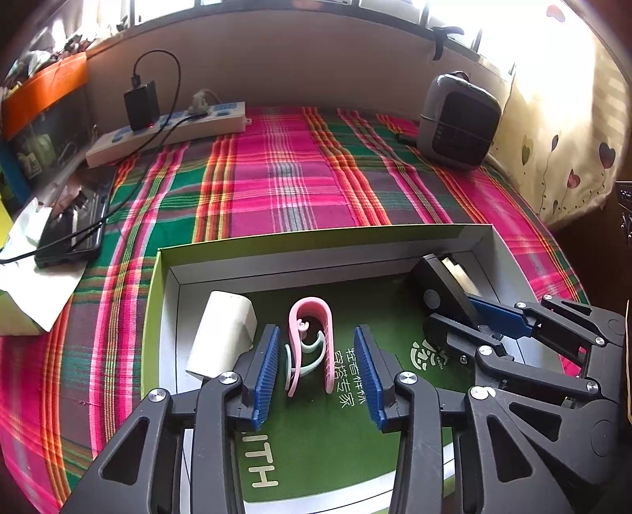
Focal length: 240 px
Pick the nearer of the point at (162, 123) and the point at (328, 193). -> point at (328, 193)
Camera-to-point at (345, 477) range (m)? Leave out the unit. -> 0.087
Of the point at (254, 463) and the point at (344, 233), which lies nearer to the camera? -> point at (254, 463)
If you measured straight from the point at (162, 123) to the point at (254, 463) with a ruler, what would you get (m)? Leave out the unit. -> 0.382
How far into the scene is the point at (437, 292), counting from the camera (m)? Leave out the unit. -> 0.133
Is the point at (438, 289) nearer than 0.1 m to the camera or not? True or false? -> false
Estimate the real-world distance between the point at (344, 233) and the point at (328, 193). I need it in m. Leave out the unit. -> 0.088
